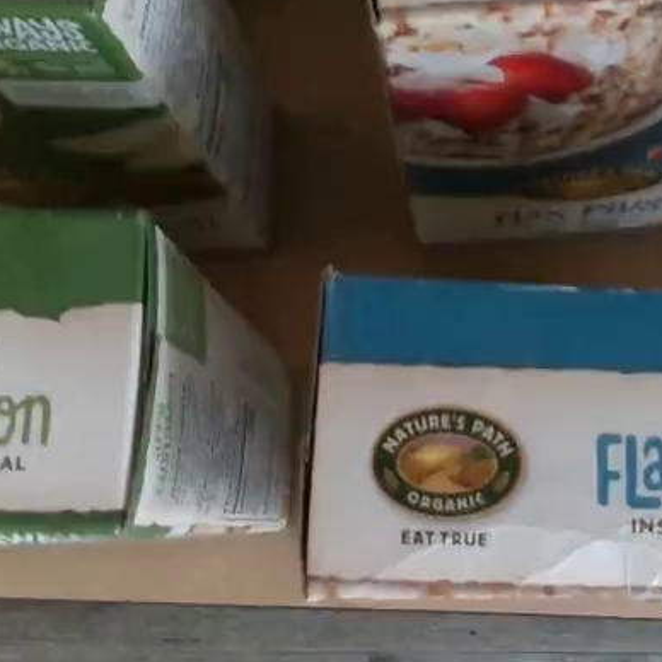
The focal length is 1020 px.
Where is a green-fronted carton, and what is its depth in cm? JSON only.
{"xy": [96, 398], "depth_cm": 20.4}
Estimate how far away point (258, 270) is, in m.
0.413
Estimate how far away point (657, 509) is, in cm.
19.8
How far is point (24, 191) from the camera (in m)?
0.330
